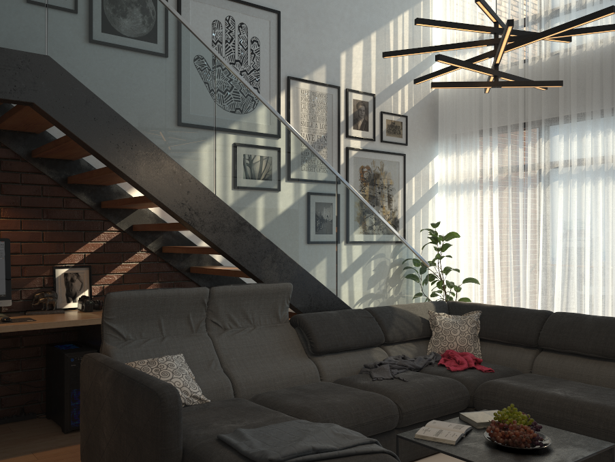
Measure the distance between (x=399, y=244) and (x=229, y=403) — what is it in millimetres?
2308

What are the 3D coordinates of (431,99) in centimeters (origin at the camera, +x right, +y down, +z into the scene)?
(143, -152, 703)

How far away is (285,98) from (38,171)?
2.36 metres

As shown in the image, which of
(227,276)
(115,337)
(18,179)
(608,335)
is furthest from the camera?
(227,276)

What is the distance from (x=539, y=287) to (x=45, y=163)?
459cm

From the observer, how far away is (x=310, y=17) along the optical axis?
19.5 feet

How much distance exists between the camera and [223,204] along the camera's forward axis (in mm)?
3925

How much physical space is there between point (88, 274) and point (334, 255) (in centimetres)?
187

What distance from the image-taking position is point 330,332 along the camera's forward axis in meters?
4.04

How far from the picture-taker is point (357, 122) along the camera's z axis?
6.29m

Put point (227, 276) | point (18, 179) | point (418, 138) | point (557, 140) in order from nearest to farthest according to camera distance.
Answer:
1. point (18, 179)
2. point (227, 276)
3. point (557, 140)
4. point (418, 138)

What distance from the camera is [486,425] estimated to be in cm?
300

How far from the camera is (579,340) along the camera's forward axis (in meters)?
3.96

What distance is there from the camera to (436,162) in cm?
708

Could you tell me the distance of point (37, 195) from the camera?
4.37 metres

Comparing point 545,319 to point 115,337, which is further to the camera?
point 545,319

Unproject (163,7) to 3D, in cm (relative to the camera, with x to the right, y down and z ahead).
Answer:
(-89, -138, 373)

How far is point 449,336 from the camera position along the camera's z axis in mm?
4469

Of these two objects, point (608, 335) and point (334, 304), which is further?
point (334, 304)

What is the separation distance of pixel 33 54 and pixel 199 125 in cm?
105

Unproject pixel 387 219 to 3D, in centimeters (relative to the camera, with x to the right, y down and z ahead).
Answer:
(86, -13, 654)

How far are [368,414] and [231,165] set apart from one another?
1.83 metres

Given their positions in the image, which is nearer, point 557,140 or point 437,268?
point 557,140
